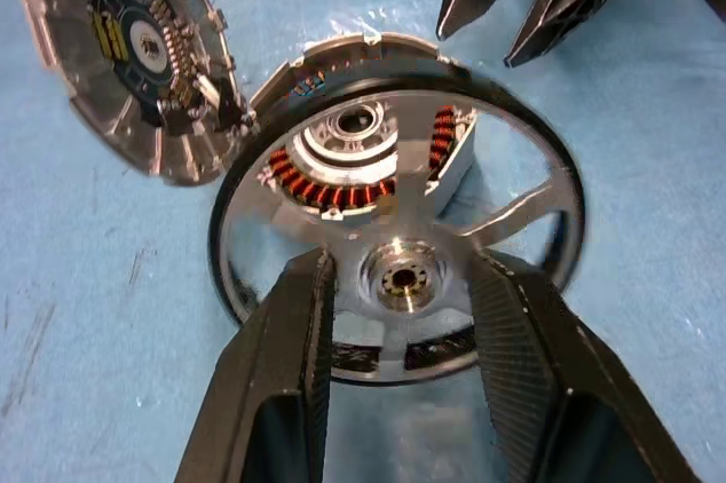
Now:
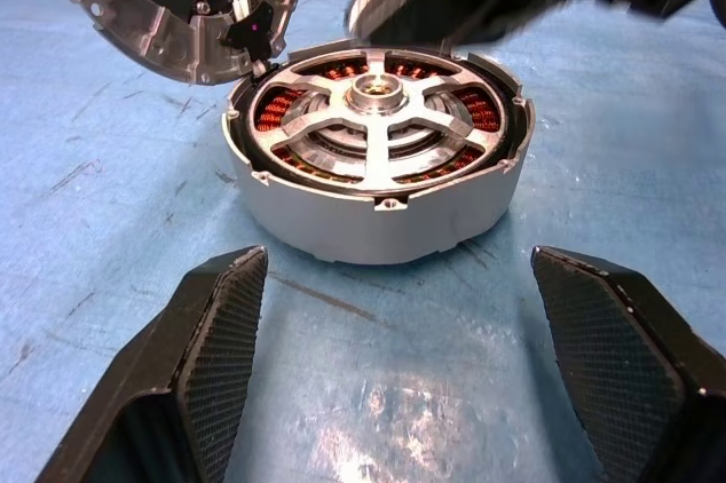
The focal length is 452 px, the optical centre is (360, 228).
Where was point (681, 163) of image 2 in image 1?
[618, 90]
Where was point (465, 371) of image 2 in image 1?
hidden
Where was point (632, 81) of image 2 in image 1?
hidden
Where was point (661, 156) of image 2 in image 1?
[602, 87]
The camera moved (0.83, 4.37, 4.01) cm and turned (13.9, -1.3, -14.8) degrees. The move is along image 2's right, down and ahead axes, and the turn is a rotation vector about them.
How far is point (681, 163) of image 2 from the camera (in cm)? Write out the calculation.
Match in image 1: (618, 90)
Lens distortion: small
Without the rotation = (618, 90) rotated by (-13.9, 1.3, 14.8) degrees = (637, 271)
Disparity in y = 271 - 163 = 108 px
Pixels from centre = 271 - 228 = 43 px
Depth = (focal length * move down - pixels from centre * move ahead) / disparity = (452 * 4.37 - 43 * 4.01) / 108 = (1975.24 - 172.43) / 108 = 1802.81 / 108 = 16.7 cm
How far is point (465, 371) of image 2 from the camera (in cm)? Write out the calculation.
Match in image 1: hidden, so can't triangulate
Depth ≈ 11.3 cm
